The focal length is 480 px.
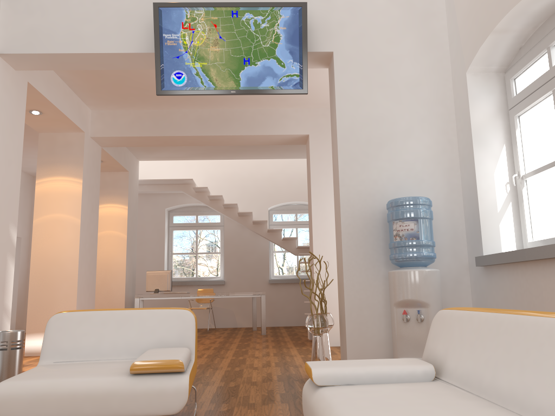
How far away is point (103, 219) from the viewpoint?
8.72 meters

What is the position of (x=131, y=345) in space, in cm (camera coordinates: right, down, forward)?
(-89, 84, 293)

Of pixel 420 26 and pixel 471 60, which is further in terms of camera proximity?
pixel 420 26

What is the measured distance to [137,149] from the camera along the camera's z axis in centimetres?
887

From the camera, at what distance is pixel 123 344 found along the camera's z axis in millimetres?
2932

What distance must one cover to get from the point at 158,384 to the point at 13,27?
386 cm

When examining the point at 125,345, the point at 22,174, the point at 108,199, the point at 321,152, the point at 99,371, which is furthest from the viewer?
the point at 22,174

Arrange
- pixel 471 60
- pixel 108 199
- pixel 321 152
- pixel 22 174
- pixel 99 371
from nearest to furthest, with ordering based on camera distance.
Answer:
pixel 99 371 < pixel 471 60 < pixel 321 152 < pixel 108 199 < pixel 22 174

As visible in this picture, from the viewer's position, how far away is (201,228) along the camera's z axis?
1100 centimetres

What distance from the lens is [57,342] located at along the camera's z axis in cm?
290

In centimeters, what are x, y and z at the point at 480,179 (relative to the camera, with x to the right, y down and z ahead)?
(173, -25, 409)

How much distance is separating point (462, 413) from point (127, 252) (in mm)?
7907

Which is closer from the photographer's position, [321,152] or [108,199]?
[321,152]

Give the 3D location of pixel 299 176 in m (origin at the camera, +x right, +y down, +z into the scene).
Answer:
(0.50, -0.72, 10.94)

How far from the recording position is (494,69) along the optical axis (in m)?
4.22

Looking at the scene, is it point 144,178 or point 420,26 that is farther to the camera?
point 144,178

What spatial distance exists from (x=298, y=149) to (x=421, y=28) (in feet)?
15.2

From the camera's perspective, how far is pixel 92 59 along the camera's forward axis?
462 cm

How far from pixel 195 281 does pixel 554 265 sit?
8257 mm

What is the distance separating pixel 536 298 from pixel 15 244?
460 centimetres

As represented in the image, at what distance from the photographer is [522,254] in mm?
3260

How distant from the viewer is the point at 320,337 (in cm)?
415

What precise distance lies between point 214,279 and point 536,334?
380 inches
